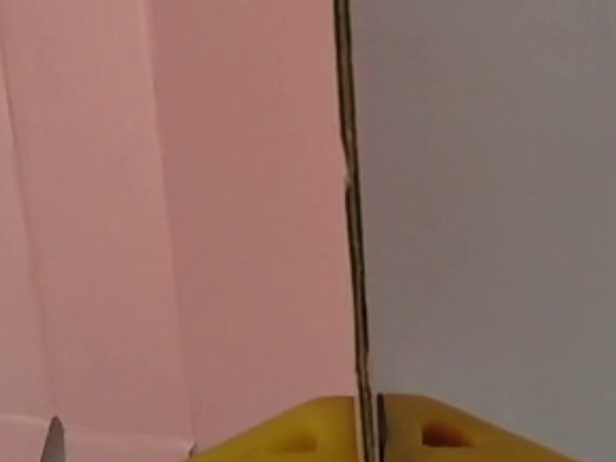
**Question:** In terms of distance to the camera, which is greater: the point at (308,456) or the point at (393,220)? Reply in plain English.
**Answer:** The point at (393,220) is more distant.

**Question:** Range to the point at (508,56)? In millimetres, please. Reply in plain English.
**Answer:** It's 214 mm away.

**Question:** Measure the straight-line distance from the point at (35,226) to the point at (308,456). In millimetres, please. Reply in plain English.
**Answer:** 143 mm

**Question:** Has the point at (122,350) got more than 300 mm of space between it and the camera?
**Answer:** No.

**Question:** Depth of the point at (35,226) from the viewer? In millimetres, please. Reply in plain English.
**Answer:** The depth is 205 mm.

**Question:** Tell me how far into the scene the point at (120,139) sits, measured from the camera. In millimetres, please. Reply in plain English.
**Answer:** 196 mm from the camera.

